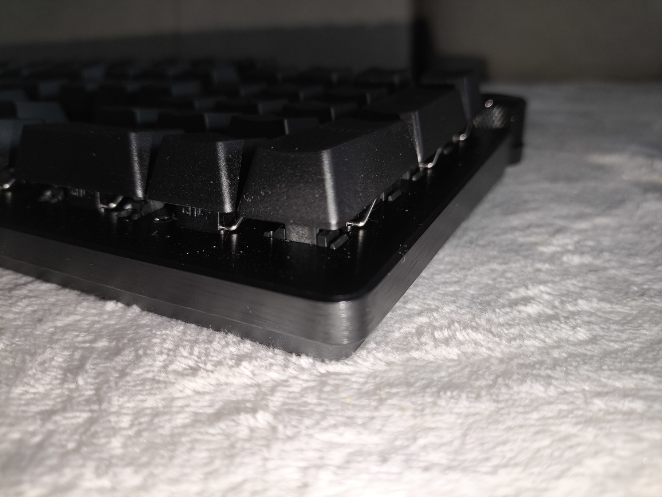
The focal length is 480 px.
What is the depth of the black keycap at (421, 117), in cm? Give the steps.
Opposite edges: (364, 109), (467, 123)
Real size ≈ 2.5 cm
Apparent size = √((467 - 364)² + (123 - 109)²) = 104 px
Distance = focal length × real size / apparent size = 480 × 2.5 / 104 = 11.5 cm
